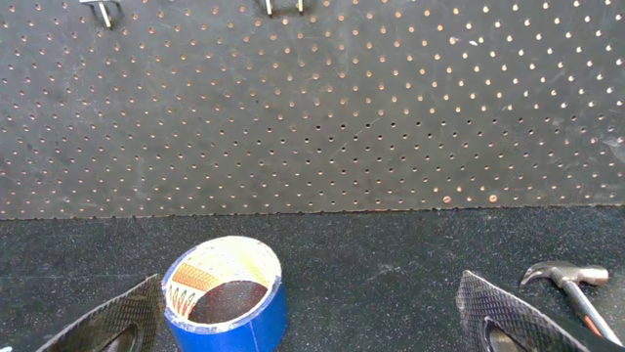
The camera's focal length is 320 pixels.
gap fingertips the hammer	0.271 m
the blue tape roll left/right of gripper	Left
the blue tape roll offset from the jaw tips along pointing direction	0.067 m
